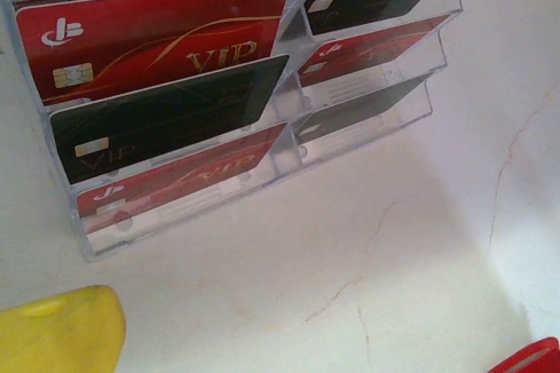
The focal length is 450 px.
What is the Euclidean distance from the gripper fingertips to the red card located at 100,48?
4.1 inches
